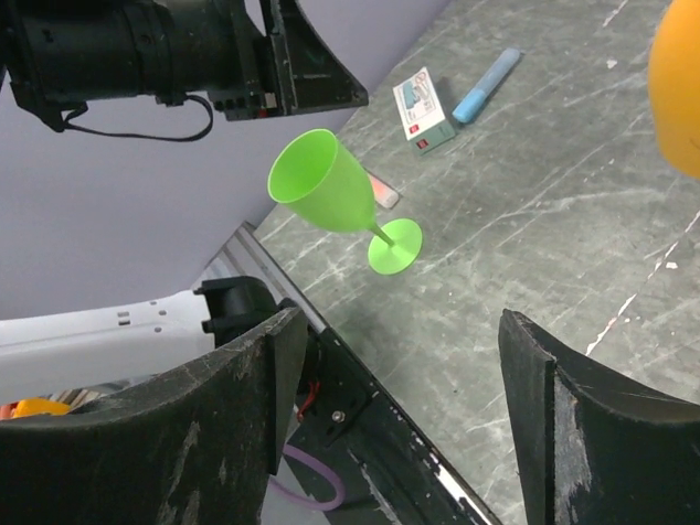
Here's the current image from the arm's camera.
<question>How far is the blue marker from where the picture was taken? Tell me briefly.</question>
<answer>Depth: 59.3 cm.</answer>
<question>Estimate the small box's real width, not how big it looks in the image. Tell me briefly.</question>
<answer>About 5.2 cm.</answer>
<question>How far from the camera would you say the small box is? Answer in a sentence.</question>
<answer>I'd estimate 59.0 cm.</answer>
